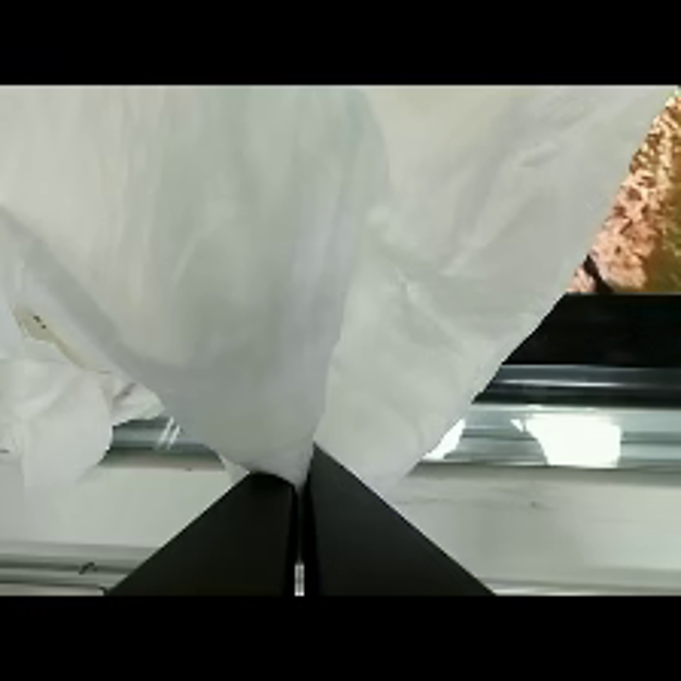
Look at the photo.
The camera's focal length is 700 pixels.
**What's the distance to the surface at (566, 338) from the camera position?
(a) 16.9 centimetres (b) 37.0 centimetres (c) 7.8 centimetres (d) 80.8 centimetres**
b

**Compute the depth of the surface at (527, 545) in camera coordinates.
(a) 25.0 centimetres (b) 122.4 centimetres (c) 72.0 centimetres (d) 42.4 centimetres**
d

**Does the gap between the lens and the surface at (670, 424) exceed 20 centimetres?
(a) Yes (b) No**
a

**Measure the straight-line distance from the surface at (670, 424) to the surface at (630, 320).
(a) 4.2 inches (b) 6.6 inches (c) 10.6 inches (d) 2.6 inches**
d

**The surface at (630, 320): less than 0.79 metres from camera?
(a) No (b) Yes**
b

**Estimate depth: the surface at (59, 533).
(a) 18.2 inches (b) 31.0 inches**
a

